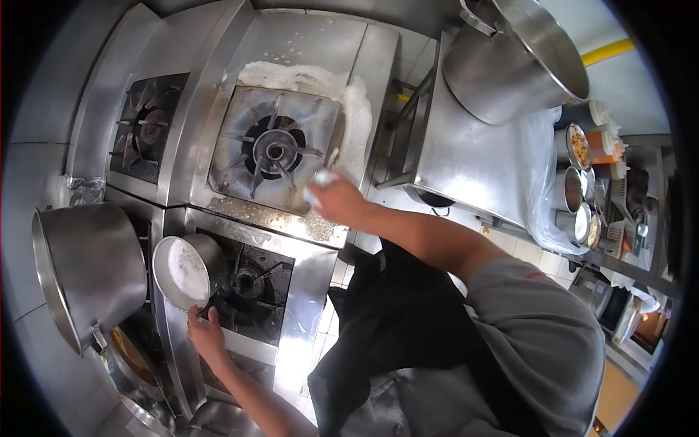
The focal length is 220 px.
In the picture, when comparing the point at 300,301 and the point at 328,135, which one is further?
the point at 300,301

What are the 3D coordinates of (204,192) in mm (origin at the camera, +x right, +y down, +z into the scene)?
(-375, -88, 527)

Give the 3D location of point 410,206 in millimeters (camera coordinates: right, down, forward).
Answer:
(378, -102, 1194)

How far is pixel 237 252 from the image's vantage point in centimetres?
54.8

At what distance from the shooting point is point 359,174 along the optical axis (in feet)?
1.696

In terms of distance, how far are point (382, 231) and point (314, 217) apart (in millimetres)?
198

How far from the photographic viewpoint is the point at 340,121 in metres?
0.505

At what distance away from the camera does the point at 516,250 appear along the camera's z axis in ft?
3.695

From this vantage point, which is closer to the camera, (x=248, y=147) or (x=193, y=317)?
(x=193, y=317)

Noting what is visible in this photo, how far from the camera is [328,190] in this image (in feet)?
1.484

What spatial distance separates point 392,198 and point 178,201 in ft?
3.349

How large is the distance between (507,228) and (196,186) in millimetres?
1275

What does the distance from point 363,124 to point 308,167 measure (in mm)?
170

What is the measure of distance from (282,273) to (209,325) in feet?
0.783

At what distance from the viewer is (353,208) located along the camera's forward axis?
0.435m

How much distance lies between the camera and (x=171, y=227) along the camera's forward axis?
503 mm

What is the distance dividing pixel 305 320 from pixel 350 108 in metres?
0.571

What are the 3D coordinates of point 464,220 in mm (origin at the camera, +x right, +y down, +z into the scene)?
(754, -24, 1233)

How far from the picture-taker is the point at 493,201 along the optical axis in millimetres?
424

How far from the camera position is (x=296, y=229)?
541 millimetres
